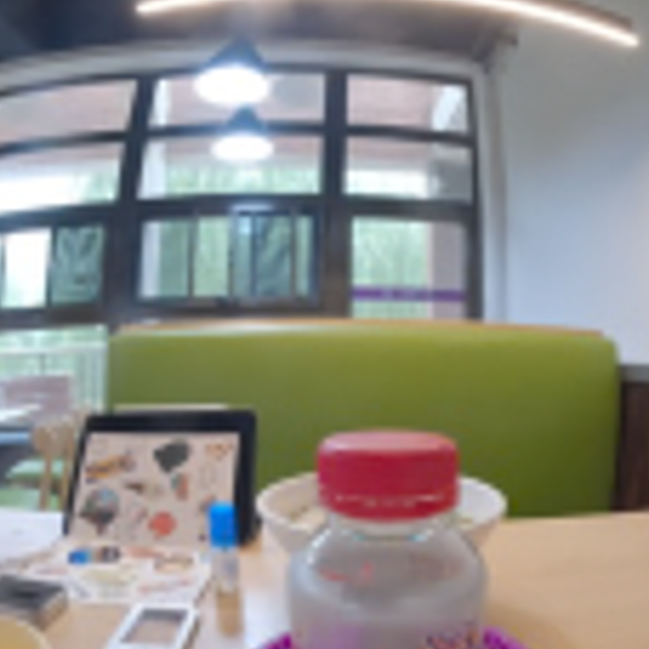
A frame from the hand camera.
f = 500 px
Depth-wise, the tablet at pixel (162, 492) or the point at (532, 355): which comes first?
The tablet at pixel (162, 492) is the nearer one.
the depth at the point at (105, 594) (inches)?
It's about 14.1 inches away.
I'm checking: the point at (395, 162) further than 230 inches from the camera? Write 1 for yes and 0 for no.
0
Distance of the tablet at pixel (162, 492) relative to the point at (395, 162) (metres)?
The distance is about 3.198 metres.
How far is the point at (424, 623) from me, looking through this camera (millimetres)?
Roughly 80 millimetres.
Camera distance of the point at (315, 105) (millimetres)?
I'd say 3296 millimetres.
